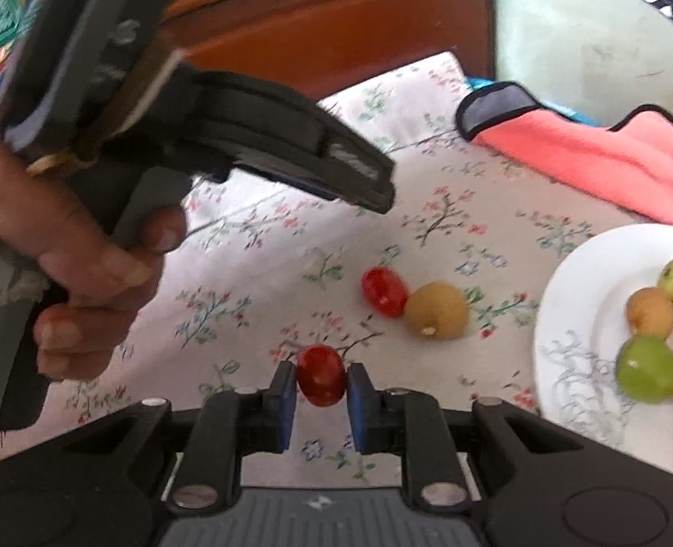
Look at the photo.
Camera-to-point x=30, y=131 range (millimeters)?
~71 millimetres
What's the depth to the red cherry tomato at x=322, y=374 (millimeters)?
~128 millimetres
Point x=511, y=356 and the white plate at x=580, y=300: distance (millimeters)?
~48 millimetres
